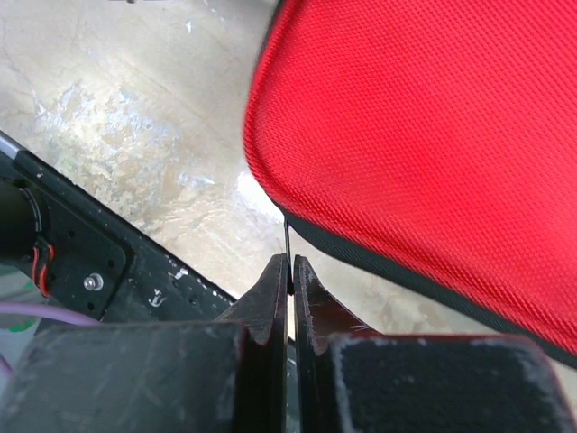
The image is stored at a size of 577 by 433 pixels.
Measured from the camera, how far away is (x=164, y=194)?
25.4cm

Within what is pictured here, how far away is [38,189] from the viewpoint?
0.882 feet

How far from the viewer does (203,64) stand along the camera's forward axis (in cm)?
23.6

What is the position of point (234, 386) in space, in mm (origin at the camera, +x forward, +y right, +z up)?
(33, -6, -16)

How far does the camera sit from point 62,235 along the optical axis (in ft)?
0.88

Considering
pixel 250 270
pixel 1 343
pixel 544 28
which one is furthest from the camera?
pixel 1 343

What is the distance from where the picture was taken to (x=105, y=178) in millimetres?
265

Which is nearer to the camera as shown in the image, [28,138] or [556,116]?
[556,116]

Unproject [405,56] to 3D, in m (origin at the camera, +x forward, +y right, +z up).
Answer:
(0.133, 0.041, 0.063)

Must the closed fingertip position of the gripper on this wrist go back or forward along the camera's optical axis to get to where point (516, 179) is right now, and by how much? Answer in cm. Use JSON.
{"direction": "back", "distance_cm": 2.0}

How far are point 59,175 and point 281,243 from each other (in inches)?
7.33

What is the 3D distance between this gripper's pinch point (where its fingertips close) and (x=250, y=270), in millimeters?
100

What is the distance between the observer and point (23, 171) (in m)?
0.28

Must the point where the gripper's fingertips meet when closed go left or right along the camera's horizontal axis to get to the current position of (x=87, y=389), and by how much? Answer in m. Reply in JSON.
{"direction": "left", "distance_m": 0.017}

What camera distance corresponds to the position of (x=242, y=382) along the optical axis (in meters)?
0.04

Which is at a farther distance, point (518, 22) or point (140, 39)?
point (140, 39)

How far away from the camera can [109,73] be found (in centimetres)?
25.4

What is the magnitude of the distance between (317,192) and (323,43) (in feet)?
0.19

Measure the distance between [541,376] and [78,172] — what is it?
0.31m

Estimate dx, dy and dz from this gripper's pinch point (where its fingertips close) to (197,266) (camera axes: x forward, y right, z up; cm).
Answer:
(10.4, -6.9, -1.4)

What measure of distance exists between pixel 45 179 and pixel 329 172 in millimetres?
249

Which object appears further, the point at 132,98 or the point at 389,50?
the point at 132,98

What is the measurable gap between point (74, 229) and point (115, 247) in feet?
0.13

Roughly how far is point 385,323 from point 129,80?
24.3 cm

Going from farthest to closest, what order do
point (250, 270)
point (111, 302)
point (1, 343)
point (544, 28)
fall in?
point (1, 343) > point (111, 302) > point (250, 270) > point (544, 28)

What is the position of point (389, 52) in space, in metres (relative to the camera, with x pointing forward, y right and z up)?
(0.134, 0.036, 0.065)

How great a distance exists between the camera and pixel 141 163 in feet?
0.84
